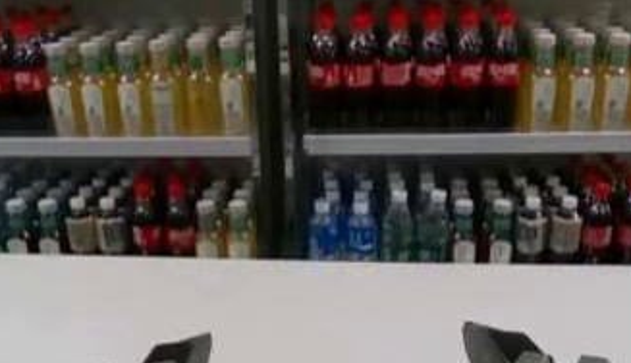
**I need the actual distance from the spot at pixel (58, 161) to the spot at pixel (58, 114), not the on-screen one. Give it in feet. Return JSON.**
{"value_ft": 1.0}

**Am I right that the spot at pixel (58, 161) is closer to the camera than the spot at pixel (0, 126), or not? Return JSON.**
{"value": false}

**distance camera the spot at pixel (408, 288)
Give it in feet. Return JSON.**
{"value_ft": 1.8}

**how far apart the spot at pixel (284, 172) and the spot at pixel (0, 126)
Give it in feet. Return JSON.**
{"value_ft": 2.1}

